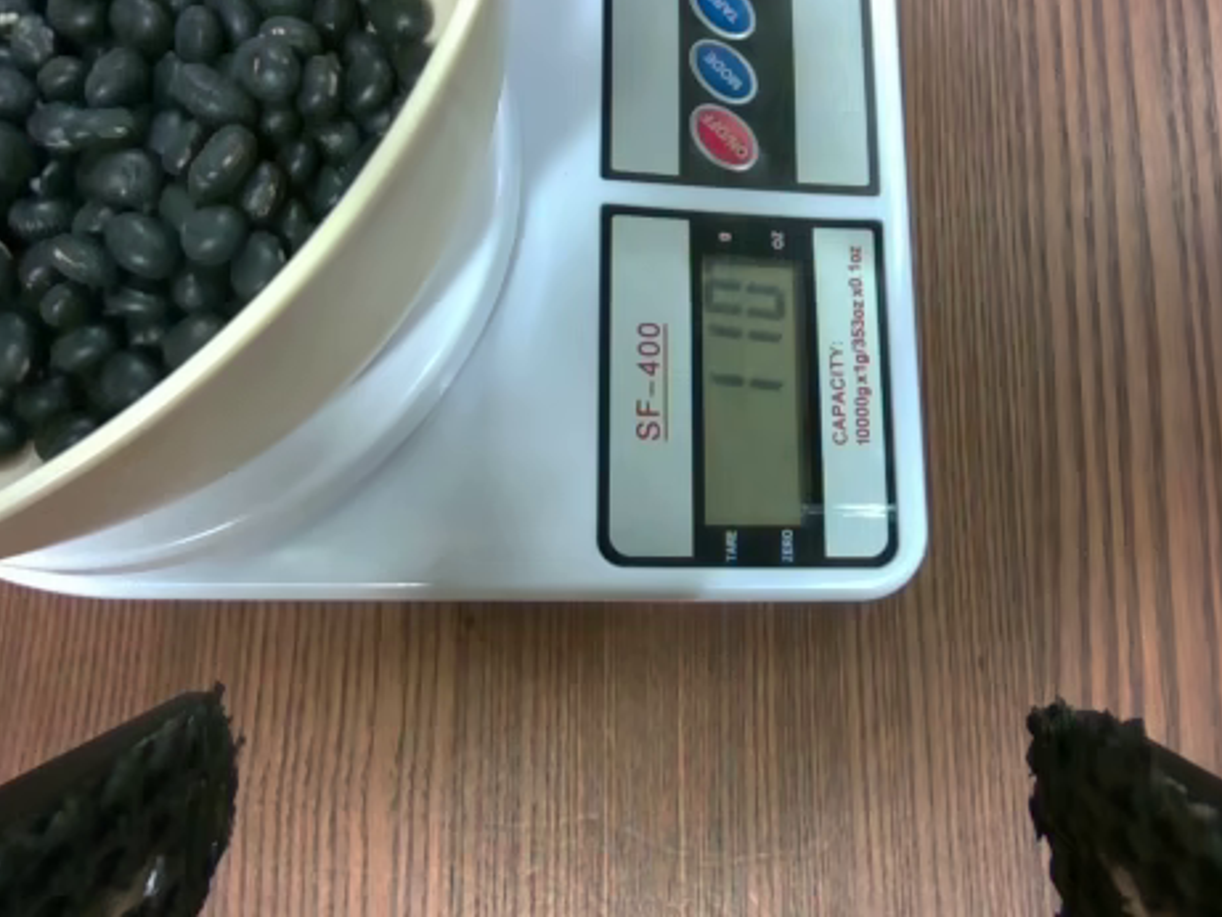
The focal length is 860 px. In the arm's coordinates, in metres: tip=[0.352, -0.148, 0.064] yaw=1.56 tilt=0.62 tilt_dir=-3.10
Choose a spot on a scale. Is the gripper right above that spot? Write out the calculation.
Scale: at (626, 428)
Going straight down, the gripper lands at: (661, 674)
Error right in the picture ≈ -0.006 m
Error up in the picture ≈ 0.046 m
Picture right, in the arm's axes = (cos(yaw), sin(yaw)) = (cos(1.56), sin(1.56)) = (0.011, 1.000)
Picture up, in the arm's axes = (-sin(yaw), cos(yaw)) = (-1.000, 0.011)
Move = error right · picture right + error up · picture up = -0.006 · (0.011, 1.000) + 0.046 · (-1.000, 0.011) = (-0.046, -0.005) m
Target = tip + move = (0.352, -0.148) + (-0.046, -0.005) = (0.306, -0.153) m
Distance to move = √((-0.046)² + (-0.005)²) = 0.046 m
Lined up (within 0.02 m)? 0.046 ≥ 0.02, so no
